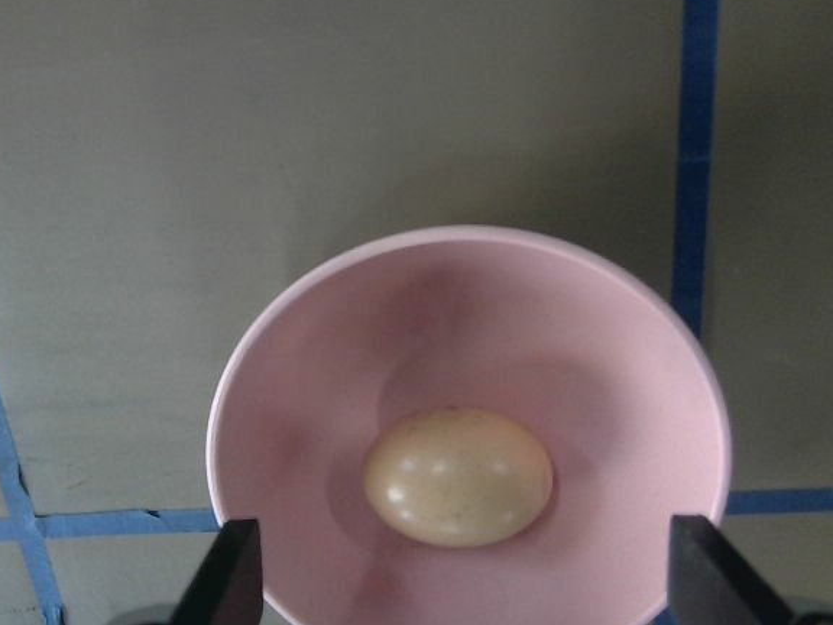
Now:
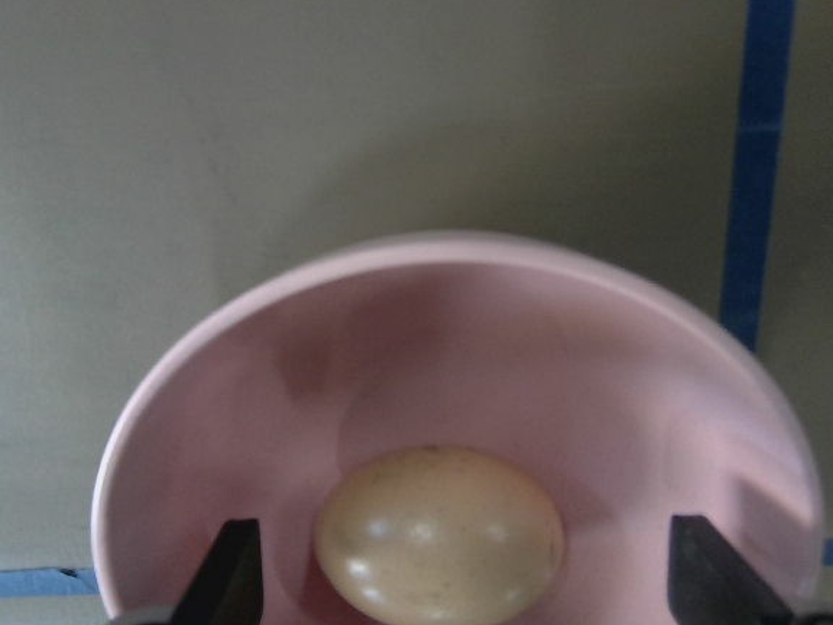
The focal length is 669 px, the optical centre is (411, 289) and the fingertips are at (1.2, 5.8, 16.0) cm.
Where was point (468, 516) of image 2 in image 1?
[481, 457]
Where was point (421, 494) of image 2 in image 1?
[446, 441]
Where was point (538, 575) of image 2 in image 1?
[533, 500]
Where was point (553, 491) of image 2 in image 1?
[544, 440]
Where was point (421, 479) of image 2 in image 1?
[446, 430]
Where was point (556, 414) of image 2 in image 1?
[547, 380]
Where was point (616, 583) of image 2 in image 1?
[594, 514]
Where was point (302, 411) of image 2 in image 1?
[354, 375]
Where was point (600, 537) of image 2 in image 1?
[582, 478]
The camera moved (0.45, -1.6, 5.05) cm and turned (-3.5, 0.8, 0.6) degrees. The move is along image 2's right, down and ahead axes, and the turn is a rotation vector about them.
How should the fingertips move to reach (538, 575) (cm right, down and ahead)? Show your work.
In image 1: (533, 500)
Lens distortion: small
Corrected for the turn = (533, 500) rotated by (3.5, -0.8, -0.6) degrees = (523, 454)
Disparity in y = 454 − 575 = -121 px
Pixels from centre = 454 − 289 = 165 px
Depth = (focal length × move down − pixels from centre × move ahead) ÷ disparity = (669 × (-1.6) − 165 × 5.05) ÷ (-121) = (-1070.4 − 833.25) ÷ (-121) = -1903.65 ÷ (-121) = 15.7 cm
Right of the camera = (x − centre x) × depth ÷ focal length = (538 − 411) × 15.7 ÷ 669 = 3.0 cm
Down from the camera = (y − centre y) × depth ÷ focal length = (575 − 289) × 15.7 ÷ 669 = 6.7 cm
Offset = (right, down, depth) − fingertips = (3.0, 6.7, 15.7) − (1.2, 5.8, 16.0) = (1.8, 0.9, -0.3) cm
Would the fingertips close on that exact spot? yes
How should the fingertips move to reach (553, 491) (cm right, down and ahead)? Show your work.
In image 1: (544, 440)
Lens distortion: small
Corrected for the turn = (544, 440) rotated by (3.5, -0.8, -0.6) degrees = (534, 396)
Disparity in y = 396 − 491 = -95 px
Pixels from centre = 396 − 289 = 107 px
Depth = (focal length × move down − pixels from centre × move ahead) ÷ disparity = (669 × (-1.6) − 107 × 5.05) ÷ (-95) = (-1070.4 − 540.35) ÷ (-95) = -1610.75 ÷ (-95) = 17.0 cm
Right of the camera = (x − centre x) × depth ÷ focal length = (553 − 411) × 17.0 ÷ 669 = 3.6 cm
Down from the camera = (y − centre y) × depth ÷ focal length = (491 − 289) × 17.0 ÷ 669 = 5.1 cm
Offset = (right, down, depth) − fingertips = (3.6, 5.1, 17.0) − (1.2, 5.8, 16.0) = (2.4, -0.7, 1.0) cm
Would the fingertips close on that exact spot? maybe
